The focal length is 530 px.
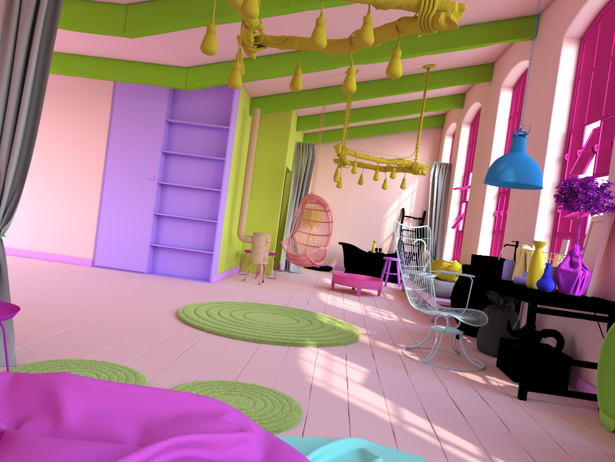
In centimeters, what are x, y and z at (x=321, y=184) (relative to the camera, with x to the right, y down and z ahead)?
(34, -131, 1327)

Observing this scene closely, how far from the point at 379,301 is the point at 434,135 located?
20.0 feet

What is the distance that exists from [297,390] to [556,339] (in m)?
2.57

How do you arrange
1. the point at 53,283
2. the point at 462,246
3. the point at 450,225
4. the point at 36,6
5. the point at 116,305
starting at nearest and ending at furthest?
the point at 36,6 → the point at 116,305 → the point at 53,283 → the point at 462,246 → the point at 450,225

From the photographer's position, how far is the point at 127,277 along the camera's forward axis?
7.45 m

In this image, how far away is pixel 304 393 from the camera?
3.47m

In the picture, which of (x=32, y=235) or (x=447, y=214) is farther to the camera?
(x=447, y=214)

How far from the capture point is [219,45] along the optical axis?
21.2 feet

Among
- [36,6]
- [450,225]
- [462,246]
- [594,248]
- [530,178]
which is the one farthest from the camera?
[450,225]

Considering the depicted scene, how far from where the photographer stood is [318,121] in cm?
1105

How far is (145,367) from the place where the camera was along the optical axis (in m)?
3.56

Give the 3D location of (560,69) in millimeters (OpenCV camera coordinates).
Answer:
(2823, -1867, 5939)

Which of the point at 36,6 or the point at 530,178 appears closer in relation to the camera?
the point at 36,6

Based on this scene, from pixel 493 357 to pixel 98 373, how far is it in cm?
382

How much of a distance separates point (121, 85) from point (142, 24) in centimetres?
314

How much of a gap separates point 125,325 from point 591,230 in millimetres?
4107

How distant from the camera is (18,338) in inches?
151

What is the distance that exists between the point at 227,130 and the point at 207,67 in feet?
4.04

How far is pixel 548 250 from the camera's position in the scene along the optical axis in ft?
19.7

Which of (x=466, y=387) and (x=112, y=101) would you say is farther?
(x=112, y=101)

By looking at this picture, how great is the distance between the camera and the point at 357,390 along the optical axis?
3.69m

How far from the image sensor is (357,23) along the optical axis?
6.34 m

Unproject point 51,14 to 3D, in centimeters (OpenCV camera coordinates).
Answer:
(-168, -146, 349)
